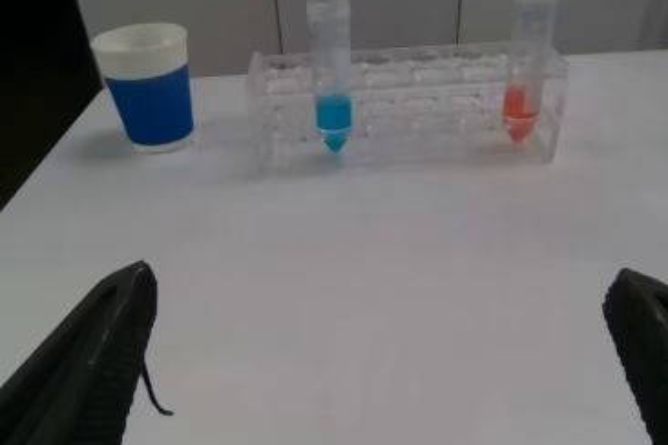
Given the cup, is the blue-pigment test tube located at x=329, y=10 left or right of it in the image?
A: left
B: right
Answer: B
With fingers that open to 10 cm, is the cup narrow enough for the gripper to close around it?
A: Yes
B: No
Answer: A
